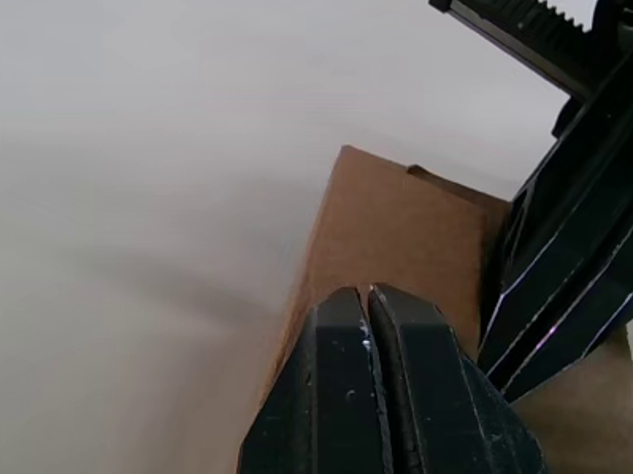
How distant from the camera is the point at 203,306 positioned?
6.63 inches

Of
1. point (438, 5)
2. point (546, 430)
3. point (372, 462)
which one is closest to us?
point (372, 462)

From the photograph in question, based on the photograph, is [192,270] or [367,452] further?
[192,270]

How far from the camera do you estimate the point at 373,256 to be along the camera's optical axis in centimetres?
11.3

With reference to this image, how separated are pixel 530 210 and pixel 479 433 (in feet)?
0.205

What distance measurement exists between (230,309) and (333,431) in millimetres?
112

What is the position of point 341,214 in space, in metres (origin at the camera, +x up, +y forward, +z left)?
(0.004, 0.123, -0.005)

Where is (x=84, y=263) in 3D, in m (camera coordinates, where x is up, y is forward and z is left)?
(-0.007, 0.169, 0.063)

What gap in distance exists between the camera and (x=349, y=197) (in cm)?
12.7

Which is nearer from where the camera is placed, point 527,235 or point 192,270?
point 527,235

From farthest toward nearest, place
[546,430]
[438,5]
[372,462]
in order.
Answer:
1. [438,5]
2. [546,430]
3. [372,462]

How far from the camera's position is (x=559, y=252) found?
0.106 m

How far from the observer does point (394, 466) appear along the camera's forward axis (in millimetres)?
61

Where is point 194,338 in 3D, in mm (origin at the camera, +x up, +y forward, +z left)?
(-26, 160, 32)

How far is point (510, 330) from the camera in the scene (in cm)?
10.6

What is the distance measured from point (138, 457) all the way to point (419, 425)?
92mm

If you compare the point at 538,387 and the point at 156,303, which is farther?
the point at 156,303

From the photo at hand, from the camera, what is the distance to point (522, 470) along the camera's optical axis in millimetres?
60

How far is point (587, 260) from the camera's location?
0.106 metres

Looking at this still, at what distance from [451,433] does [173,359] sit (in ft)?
0.345

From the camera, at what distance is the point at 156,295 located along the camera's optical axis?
0.167 meters

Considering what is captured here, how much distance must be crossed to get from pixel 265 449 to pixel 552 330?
0.064 meters
